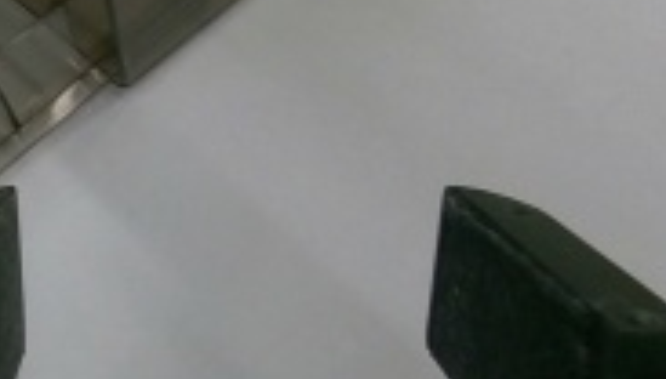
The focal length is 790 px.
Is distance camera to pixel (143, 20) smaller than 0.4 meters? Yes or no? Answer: yes
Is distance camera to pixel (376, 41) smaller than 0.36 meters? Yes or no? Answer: yes
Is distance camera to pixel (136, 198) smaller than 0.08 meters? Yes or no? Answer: no
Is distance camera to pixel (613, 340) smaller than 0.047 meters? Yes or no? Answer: no
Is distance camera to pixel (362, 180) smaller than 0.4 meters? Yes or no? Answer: yes
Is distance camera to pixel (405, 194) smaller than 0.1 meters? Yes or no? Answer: no
